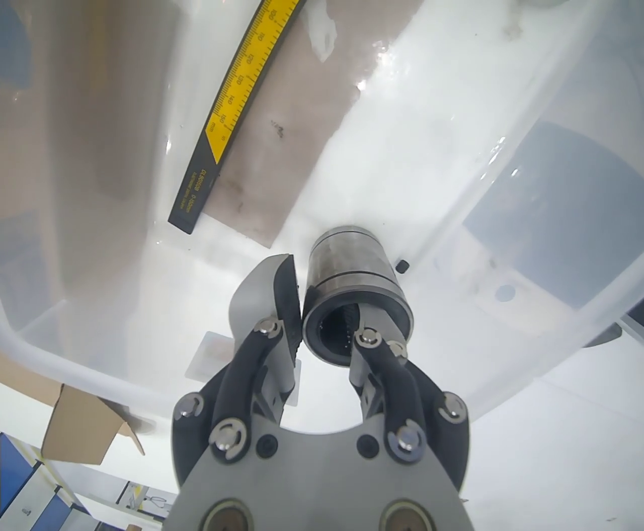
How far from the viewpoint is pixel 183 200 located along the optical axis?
0.143 m

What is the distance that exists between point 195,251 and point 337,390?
0.627ft

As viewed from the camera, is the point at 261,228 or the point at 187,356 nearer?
the point at 261,228

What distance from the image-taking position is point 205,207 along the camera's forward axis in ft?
0.498

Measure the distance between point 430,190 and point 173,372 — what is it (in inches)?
11.33

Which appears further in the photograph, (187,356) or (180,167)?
(187,356)

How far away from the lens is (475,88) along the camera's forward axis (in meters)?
0.113

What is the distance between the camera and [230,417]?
0.214 ft

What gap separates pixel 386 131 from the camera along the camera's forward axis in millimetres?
126

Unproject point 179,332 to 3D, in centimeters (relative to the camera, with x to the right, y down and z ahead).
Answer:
(-12.5, 5.1, 21.6)

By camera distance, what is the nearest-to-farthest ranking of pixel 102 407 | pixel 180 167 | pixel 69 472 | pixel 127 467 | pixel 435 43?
1. pixel 435 43
2. pixel 180 167
3. pixel 102 407
4. pixel 127 467
5. pixel 69 472

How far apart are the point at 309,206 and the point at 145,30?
0.117 m

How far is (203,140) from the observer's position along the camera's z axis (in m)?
0.126

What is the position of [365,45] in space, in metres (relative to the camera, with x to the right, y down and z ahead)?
(0.023, -0.109, 0.107)

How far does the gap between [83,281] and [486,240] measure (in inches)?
9.54

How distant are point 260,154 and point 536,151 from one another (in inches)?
6.06

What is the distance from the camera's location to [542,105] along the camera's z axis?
0.373 feet

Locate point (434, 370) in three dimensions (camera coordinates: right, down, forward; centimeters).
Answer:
(11.1, 8.8, 22.3)

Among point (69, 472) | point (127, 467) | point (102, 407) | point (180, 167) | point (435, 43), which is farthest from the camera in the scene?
point (69, 472)

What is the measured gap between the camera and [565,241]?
0.151 m

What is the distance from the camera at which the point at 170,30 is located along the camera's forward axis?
103 millimetres

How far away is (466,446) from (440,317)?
13.8 cm

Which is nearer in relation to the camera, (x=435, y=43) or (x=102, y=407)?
(x=435, y=43)
